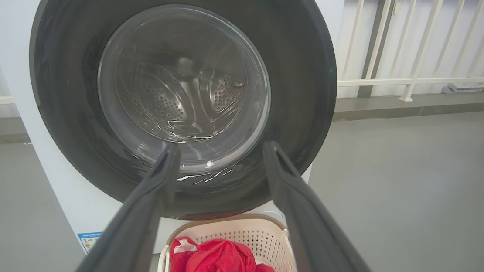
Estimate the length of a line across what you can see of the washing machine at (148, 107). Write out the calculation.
Physical span ~ 52.9 cm
Endpoints: (17, 107), (333, 107)
Span in pixels = 333 - 17 = 316 px
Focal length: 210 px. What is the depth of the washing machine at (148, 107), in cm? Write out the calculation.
Distance = focal length * physical span / span in pixels = 210 * 52.9 / 316 = 35.2 cm
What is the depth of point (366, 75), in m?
1.509
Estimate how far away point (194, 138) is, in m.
0.462
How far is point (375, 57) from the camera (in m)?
1.429
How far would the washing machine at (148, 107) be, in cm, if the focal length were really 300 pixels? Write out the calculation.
Distance = focal length * physical span / span in pixels = 300 * 52.9 / 316 = 50.2 cm
